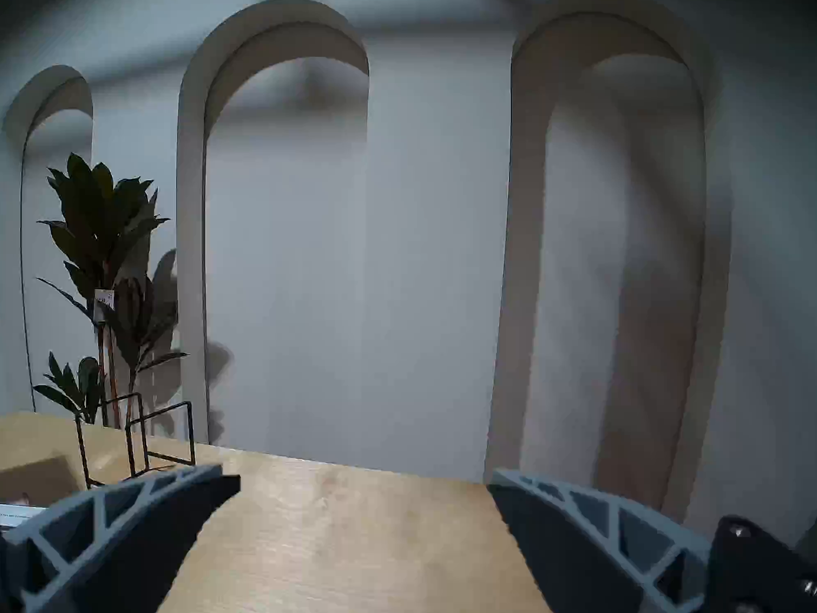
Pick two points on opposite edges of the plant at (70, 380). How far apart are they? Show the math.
True size ~ 23.0 cm
Edges: (51, 371), (102, 395)
Size in the image = sqrt((102 - 51)**2 + (395 - 371)**2) = 56 px
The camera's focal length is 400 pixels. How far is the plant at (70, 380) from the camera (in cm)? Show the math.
Depth = focal length * true size / size in the image = 400 * 23.0 / 56 = 164.3 cm
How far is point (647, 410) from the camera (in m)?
1.471
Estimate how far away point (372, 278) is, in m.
1.456
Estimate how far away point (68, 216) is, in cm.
131.1
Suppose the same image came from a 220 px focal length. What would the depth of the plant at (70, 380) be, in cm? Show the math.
Depth = focal length * true size / size in the image = 220 * 23.0 / 56 = 90.4 cm
